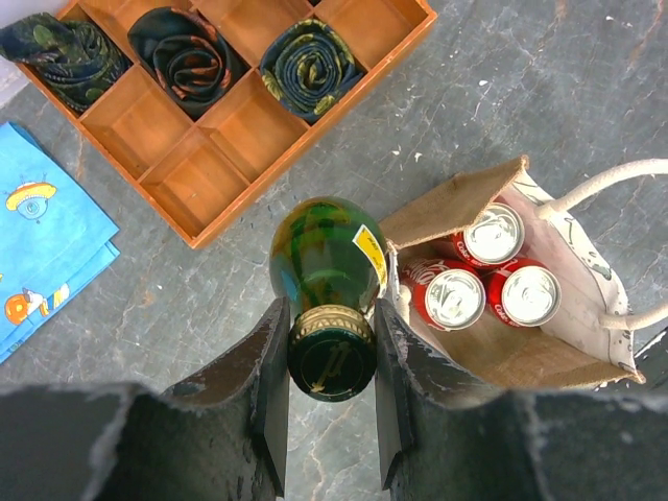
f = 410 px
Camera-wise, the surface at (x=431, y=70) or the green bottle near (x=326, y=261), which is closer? The green bottle near (x=326, y=261)
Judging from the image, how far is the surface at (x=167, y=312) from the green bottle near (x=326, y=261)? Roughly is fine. Approximately 36cm
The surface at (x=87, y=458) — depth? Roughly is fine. Approximately 3cm
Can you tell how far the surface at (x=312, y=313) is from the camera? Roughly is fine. Approximately 12cm
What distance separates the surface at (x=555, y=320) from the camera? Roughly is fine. Approximately 42cm
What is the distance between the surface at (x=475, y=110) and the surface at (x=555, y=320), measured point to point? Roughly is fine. Approximately 25cm
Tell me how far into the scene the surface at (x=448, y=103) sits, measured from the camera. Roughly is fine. Approximately 46cm
